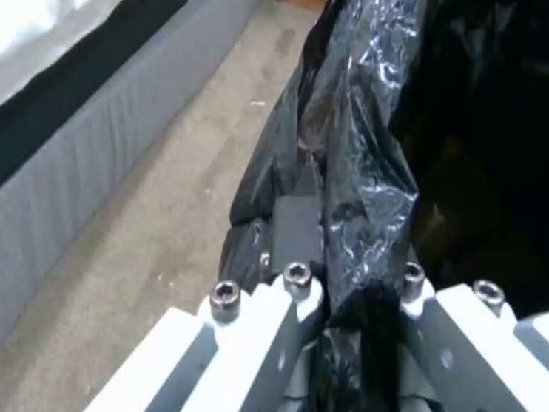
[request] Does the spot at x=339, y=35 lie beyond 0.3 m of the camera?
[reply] Nope
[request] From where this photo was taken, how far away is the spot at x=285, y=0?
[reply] About 1.563 m.
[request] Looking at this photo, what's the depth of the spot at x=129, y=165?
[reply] The camera is 0.782 m from the spot at x=129, y=165.
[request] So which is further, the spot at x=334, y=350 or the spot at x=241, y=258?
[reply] That would be the spot at x=241, y=258.
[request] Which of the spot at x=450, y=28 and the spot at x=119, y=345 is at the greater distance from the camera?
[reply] Probably the spot at x=119, y=345.
